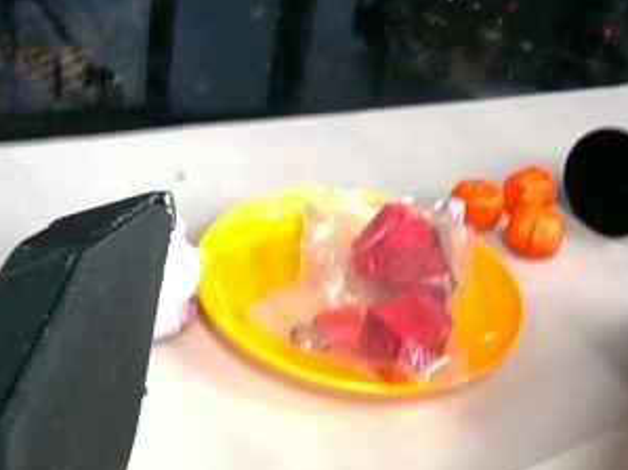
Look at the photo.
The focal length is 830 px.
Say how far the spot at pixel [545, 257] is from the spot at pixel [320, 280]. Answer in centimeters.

about 17.1 centimeters

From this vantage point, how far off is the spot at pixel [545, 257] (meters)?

about 0.537 meters

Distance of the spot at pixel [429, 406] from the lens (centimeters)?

about 41.8 centimeters

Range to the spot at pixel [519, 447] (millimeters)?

about 404 millimeters

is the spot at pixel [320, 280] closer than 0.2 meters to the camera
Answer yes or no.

no

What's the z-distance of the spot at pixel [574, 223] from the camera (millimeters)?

about 596 millimeters

